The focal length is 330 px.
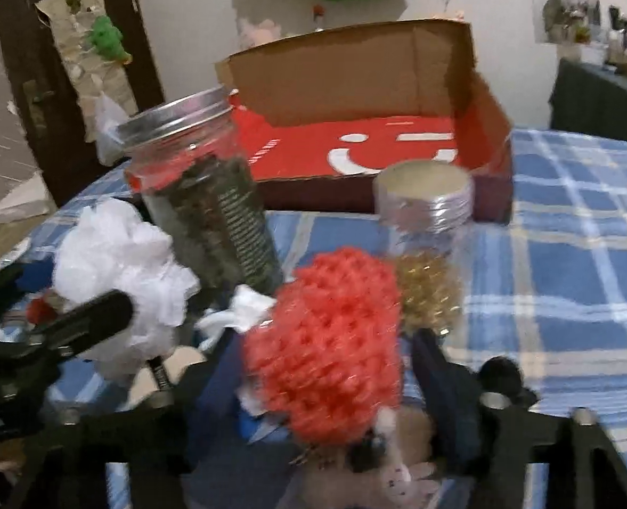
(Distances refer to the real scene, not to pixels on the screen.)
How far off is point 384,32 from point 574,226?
33.4 centimetres

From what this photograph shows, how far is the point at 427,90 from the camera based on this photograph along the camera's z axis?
38.3 cm

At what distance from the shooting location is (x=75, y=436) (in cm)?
5.3

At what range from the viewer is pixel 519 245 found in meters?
0.186

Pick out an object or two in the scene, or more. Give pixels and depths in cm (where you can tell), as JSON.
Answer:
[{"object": "red mesh sponge", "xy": [327, 346]}, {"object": "black pompom", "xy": [503, 374], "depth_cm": 9.6}, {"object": "small fluffy toy", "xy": [381, 485], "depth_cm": 9.0}]

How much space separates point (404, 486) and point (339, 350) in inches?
2.12

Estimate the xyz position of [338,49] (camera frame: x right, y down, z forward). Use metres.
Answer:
(0.032, -0.280, 0.387)

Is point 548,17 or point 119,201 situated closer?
point 119,201

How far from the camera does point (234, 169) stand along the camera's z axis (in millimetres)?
145

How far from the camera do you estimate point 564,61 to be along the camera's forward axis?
2.438ft

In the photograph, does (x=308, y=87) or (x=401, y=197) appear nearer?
(x=401, y=197)

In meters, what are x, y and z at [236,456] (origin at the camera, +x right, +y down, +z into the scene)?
(-0.035, 0.089, 0.123)

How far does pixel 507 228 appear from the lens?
0.201m

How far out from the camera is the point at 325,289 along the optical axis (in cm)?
11.4

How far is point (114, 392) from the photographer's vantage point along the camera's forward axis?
0.158 meters

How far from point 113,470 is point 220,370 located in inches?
4.32

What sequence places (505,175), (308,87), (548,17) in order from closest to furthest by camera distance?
(505,175)
(308,87)
(548,17)
